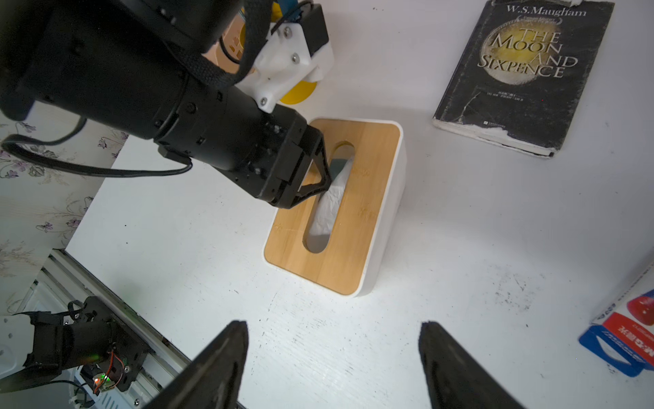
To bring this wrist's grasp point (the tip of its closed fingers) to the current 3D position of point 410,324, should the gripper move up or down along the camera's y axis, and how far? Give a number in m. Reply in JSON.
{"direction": "down", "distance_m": 0.092}

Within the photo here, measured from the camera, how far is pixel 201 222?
1.432 feet

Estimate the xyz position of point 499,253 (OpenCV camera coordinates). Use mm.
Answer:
(208, 57, 281)

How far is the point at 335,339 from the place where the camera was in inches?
12.17

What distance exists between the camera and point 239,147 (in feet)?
0.530

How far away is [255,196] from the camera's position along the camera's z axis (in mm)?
164

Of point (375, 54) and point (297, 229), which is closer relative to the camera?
point (297, 229)

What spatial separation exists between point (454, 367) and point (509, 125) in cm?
33.3

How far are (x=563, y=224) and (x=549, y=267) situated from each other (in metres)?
0.051

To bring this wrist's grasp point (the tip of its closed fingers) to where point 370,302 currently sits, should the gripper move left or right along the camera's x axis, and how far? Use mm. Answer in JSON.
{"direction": "right", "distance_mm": 55}

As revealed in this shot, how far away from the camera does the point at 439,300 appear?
0.937 feet

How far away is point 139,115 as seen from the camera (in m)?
0.116

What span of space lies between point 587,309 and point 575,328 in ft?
0.075

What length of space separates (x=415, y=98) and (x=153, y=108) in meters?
0.362

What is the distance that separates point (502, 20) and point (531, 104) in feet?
0.479

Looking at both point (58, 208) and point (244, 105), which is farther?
point (58, 208)

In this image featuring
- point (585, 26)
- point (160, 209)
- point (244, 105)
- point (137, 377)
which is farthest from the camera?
point (160, 209)

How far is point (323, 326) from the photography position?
31.9 cm

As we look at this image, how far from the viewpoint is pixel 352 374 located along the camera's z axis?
0.292 metres

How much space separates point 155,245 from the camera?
0.456 m

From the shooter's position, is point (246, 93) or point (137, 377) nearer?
point (246, 93)

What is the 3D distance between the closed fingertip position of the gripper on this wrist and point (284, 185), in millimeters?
111

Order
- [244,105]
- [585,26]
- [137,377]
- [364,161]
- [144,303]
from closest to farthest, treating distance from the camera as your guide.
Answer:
[244,105]
[364,161]
[585,26]
[137,377]
[144,303]

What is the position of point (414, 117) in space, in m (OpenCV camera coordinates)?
(0.135, -0.127, 0.364)

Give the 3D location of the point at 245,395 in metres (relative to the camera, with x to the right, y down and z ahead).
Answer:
(-0.120, 0.255, 0.325)

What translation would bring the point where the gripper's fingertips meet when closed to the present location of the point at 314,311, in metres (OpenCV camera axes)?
(-0.022, 0.094, 0.232)

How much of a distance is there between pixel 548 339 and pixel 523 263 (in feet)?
0.246
